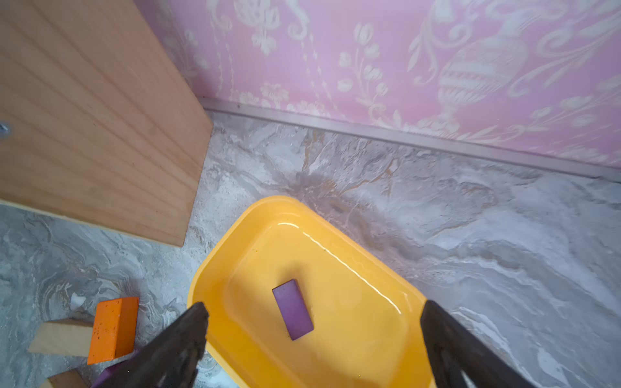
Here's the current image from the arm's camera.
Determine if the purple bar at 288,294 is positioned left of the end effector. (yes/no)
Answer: yes
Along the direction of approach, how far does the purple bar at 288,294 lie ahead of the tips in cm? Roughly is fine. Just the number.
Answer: 12
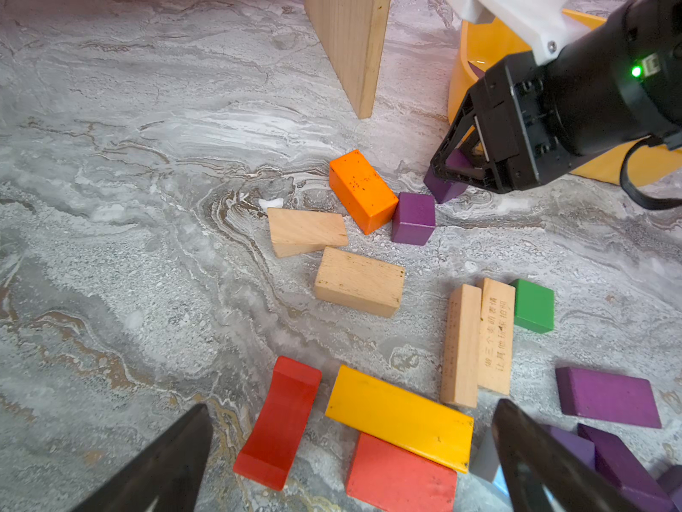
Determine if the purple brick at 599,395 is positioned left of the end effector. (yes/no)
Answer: no
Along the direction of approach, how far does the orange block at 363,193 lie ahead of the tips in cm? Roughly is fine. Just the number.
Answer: 16
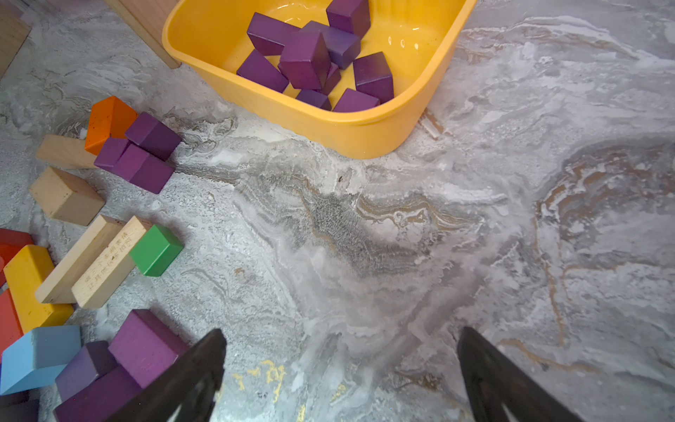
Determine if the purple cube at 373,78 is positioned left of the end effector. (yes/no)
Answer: no
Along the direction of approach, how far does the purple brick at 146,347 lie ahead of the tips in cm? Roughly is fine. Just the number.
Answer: 5
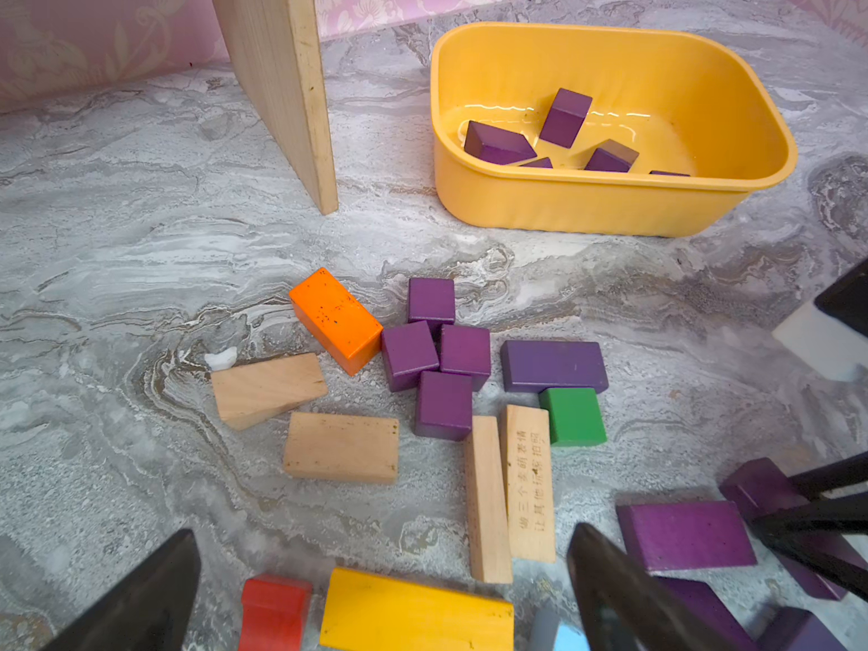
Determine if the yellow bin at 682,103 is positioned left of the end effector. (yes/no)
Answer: no
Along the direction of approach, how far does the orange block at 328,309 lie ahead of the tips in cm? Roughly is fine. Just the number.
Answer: 15
